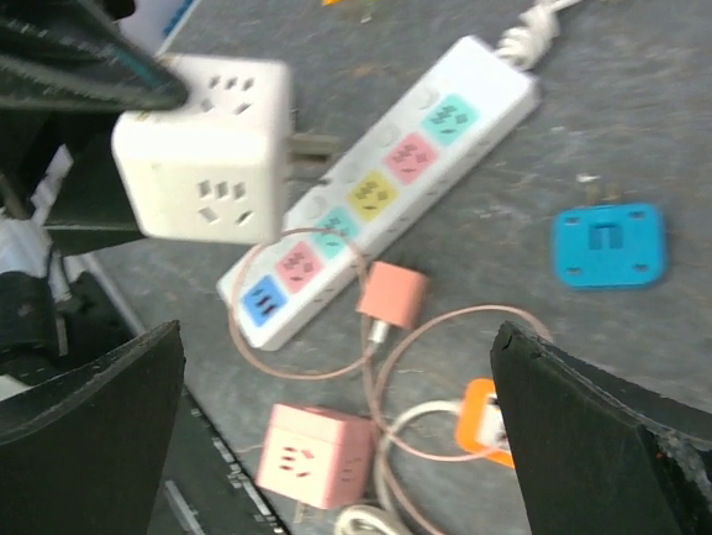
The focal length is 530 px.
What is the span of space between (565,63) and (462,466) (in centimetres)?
31.3

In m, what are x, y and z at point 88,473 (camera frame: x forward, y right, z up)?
(0.091, -0.047, -0.036)

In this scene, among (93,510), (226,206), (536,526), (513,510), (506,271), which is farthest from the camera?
(506,271)

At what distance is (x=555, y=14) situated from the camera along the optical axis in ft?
1.413

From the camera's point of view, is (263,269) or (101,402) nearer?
(101,402)

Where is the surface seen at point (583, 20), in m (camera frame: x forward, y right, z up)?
(0.420, 0.177, 0.193)

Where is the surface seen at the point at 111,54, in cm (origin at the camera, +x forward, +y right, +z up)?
(19.0, -8.8, 7.7)

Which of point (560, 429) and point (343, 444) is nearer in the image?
point (560, 429)

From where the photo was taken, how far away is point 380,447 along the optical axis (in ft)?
1.302

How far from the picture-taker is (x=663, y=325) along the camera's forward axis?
344 millimetres

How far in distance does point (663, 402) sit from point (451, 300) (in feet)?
1.046

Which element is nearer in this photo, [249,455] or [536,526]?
[536,526]

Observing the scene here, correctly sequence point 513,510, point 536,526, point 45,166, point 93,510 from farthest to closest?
1. point 513,510
2. point 45,166
3. point 536,526
4. point 93,510

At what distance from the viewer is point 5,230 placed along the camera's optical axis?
2.269 ft

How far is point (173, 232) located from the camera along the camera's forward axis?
0.703 feet

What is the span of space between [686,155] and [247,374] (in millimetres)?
379

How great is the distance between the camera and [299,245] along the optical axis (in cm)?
44.7

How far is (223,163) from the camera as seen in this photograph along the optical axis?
18.5cm

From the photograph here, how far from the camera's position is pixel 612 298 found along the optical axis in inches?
14.20

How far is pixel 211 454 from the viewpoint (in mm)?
466

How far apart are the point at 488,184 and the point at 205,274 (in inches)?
11.09

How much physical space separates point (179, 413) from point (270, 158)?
1.241ft

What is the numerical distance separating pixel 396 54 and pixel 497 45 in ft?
0.302
